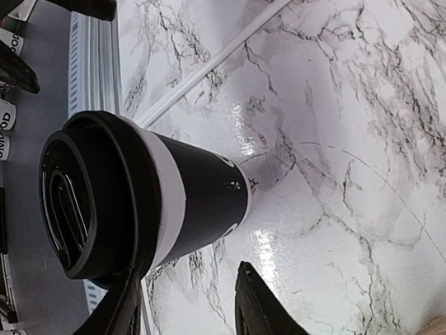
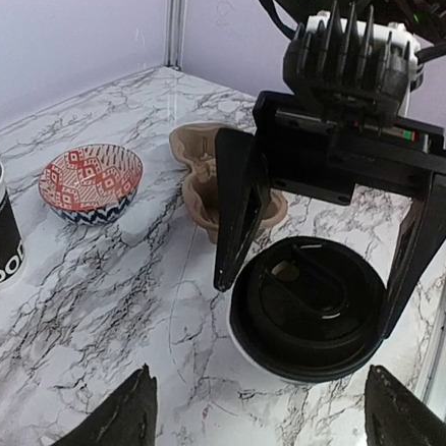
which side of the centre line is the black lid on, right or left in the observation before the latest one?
Left

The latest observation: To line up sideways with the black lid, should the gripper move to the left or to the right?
Right

